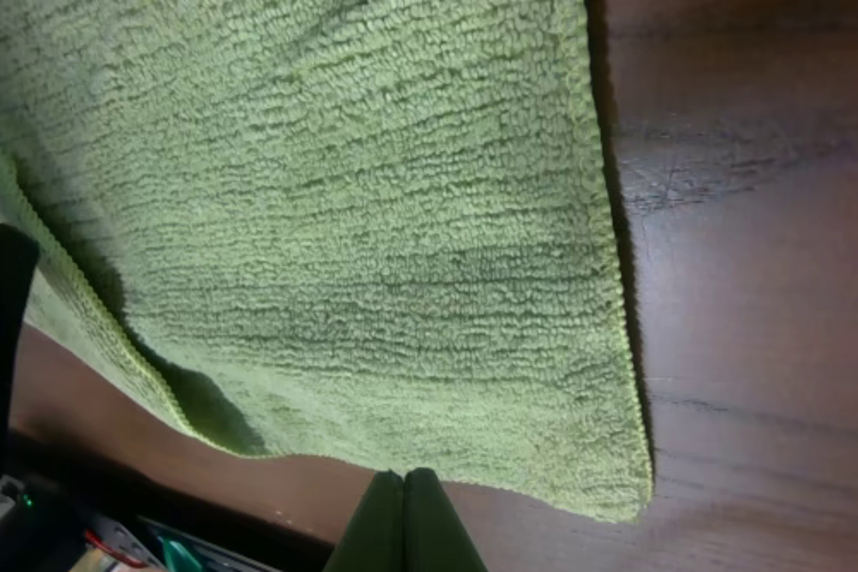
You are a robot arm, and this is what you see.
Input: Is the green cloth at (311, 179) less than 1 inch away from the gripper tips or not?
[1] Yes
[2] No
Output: 2
